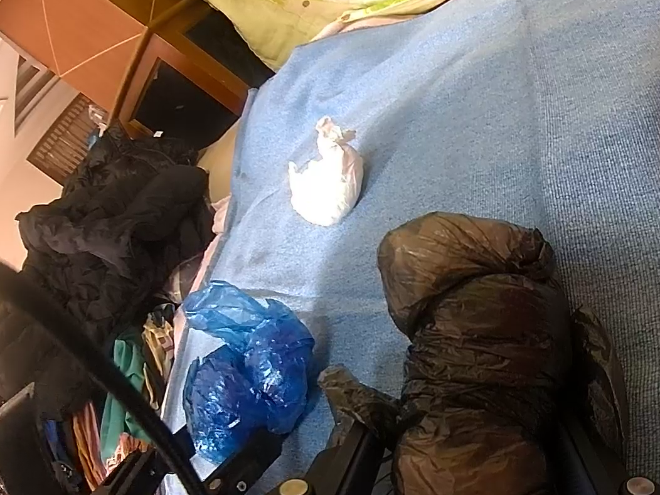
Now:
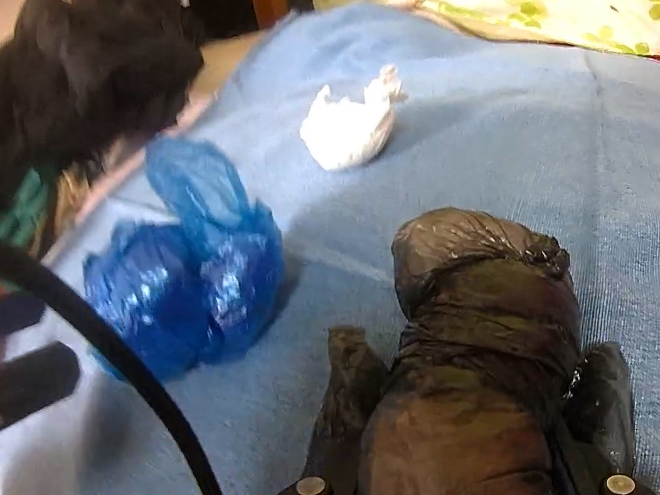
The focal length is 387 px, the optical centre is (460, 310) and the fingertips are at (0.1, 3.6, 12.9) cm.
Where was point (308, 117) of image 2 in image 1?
[294, 190]
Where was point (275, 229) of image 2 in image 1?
[285, 310]
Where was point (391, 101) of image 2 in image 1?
[341, 146]
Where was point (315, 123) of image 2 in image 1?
[299, 193]
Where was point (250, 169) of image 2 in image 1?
[280, 252]
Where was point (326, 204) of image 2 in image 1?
[338, 259]
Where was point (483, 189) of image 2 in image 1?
[444, 180]
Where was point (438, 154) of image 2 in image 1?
[405, 163]
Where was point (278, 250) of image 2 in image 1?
[293, 322]
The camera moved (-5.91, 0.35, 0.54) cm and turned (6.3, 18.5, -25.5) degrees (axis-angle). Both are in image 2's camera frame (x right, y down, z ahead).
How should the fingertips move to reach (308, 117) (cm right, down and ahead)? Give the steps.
Same point in image 1: (294, 190)
Lens distortion: too large to triangulate
Depth ≈ 22.6 cm
Right of the camera ≈ -10.3 cm
Down from the camera ≈ -13.2 cm
Offset = (right, down, depth) - fingertips = (-10.3, -13.2, 22.6) - (0.1, 3.6, 12.9) = (-10.4, -16.8, 9.7) cm
Between the fingers? no
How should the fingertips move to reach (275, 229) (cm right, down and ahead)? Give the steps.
Same point in image 1: (285, 310)
Lens distortion: significant, but it mostly cancels in the depth
With the camera's turn undone = (285, 310) rotated by (-6.3, -18.5, 25.5) degrees = (120, 232)
Shift in x = 120 - 275 = -155 px
Pixels from centre = 120 - 460 = -340 px
Depth = (focal length · move right - pixels from centre · move ahead) / shift = (387 · (-5.91) - (-340) · 0.54) / (-155) = (-2287.17 - (-183.6)) / (-155) = -2103.57 / (-155) = 13.6 cm
Right of the camera ≈ -7.2 cm
Down from the camera ≈ -3.1 cm
Offset = (right, down, depth) - fingertips = (-7.2, -3.1, 13.6) - (0.1, 3.6, 12.9) = (-7.3, -6.7, 0.7) cm
Between the fingers? no
